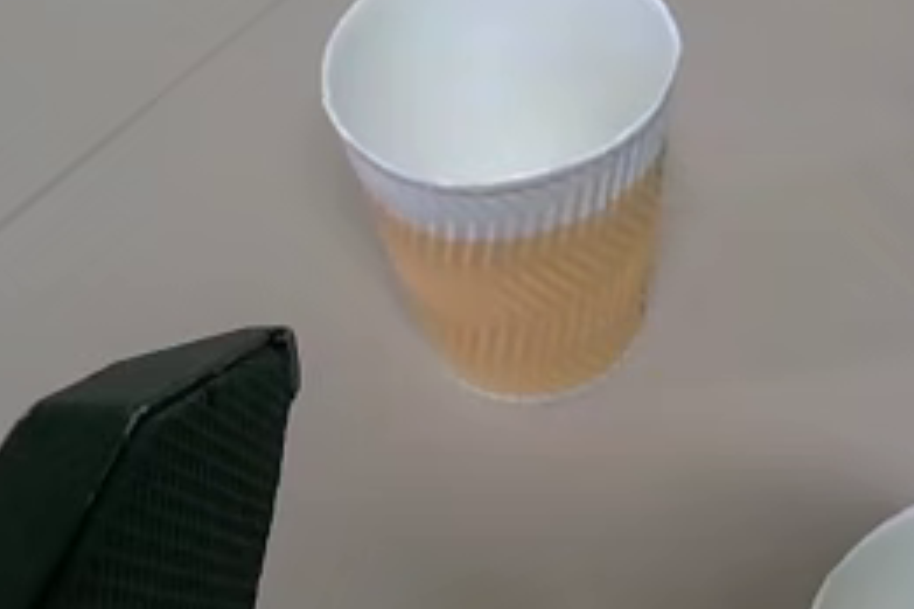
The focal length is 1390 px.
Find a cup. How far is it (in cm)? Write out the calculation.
Position in the image: (502, 75)
Endpoints: (348, 152), (661, 188)
Apparent size = √((661 - 348)² + (188 - 152)²) = 315 px
Physical size ≈ 6.4 cm
Distance from the camera = focal length × physical size / apparent size = 1390 × 6.4 / 315 = 28.2 cm
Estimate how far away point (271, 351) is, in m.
0.099
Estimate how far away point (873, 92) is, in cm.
38.0
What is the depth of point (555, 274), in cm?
27.8
